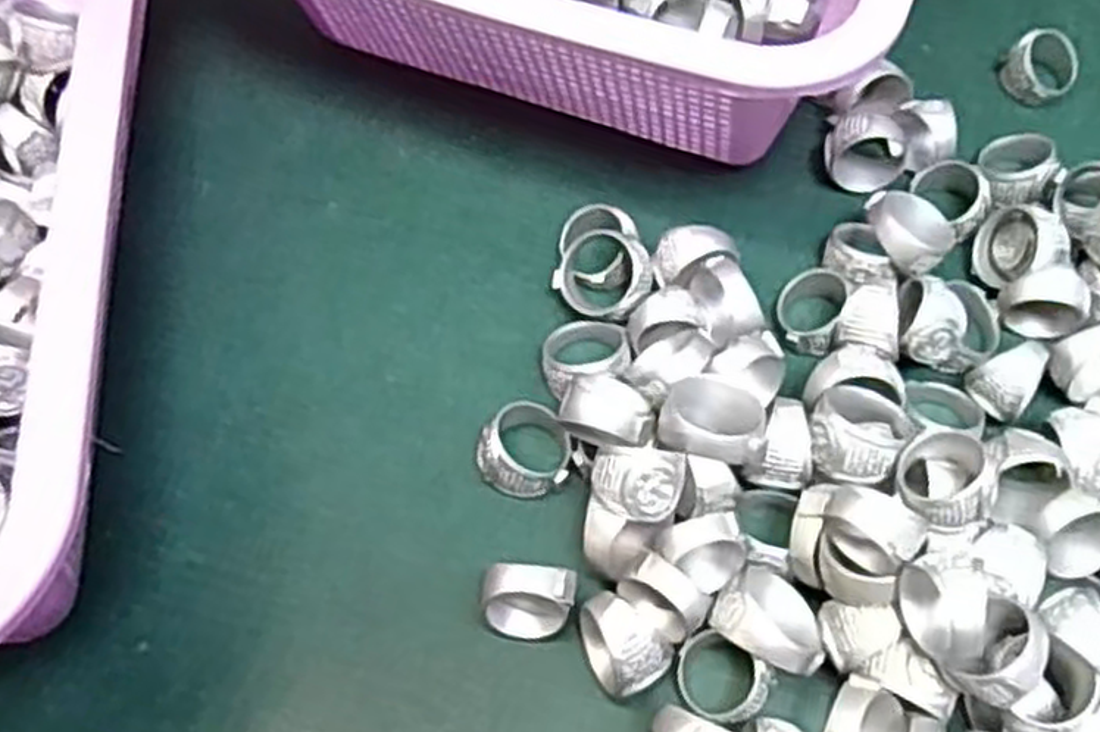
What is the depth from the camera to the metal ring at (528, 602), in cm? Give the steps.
Opposite edges: (480, 602), (576, 602)
Actual span parallel to the image plane ≈ 2.5 cm
Apparent span = 576 − 480 = 96 px
Focal length ≈ 1090 px
Distance from the camera = focal length × actual span / apparent span = 1090 × 2.5 / 96 = 28.4 cm
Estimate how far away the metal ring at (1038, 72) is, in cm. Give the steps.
Opposite edges: (997, 68), (1079, 68)
Actual span parallel to the image plane ≈ 2.9 cm
Apparent span = 1079 − 997 = 82 px
Distance from the camera = focal length × actual span / apparent span = 1090 × 2.9 / 82 = 38.5 cm
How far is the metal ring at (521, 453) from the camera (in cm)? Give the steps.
Opposite edges: (524, 400), (524, 501)
Actual span parallel to the image plane ≈ 2.9 cm
Apparent span = 501 − 400 = 101 px
Distance from the camera = focal length × actual span / apparent span = 1090 × 2.9 / 101 = 31.3 cm
